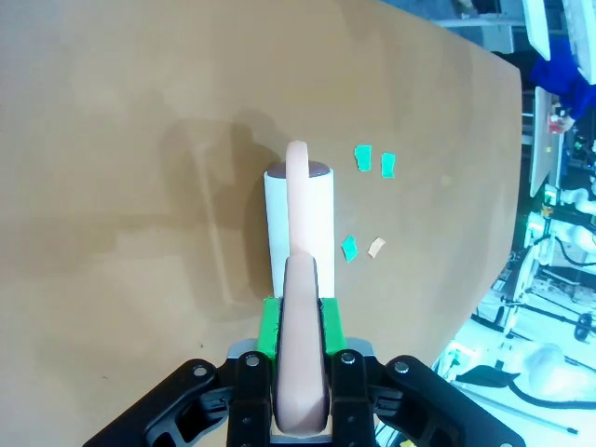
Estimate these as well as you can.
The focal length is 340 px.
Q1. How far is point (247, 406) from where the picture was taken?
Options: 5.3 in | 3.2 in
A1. 3.2 in

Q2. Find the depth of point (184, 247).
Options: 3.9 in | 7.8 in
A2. 7.8 in

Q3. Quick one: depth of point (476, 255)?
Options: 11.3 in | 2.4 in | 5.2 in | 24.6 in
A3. 24.6 in

